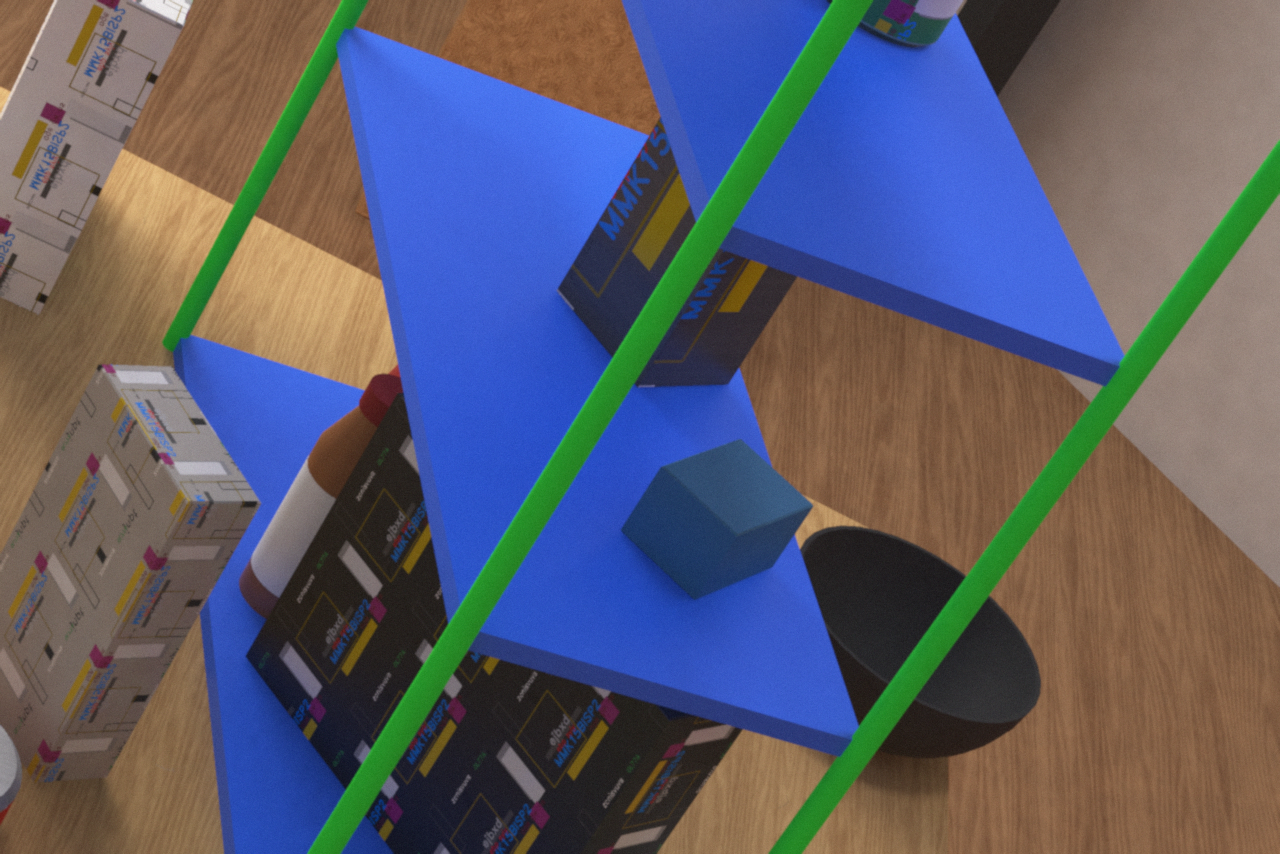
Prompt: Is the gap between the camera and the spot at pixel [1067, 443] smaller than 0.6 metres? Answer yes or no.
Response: No

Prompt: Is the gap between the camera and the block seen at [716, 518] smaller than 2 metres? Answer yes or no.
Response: Yes

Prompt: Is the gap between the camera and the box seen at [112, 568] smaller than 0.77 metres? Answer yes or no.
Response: No

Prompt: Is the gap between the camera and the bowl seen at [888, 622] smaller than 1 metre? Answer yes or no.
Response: No

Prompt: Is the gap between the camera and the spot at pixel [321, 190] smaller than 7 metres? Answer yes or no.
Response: Yes

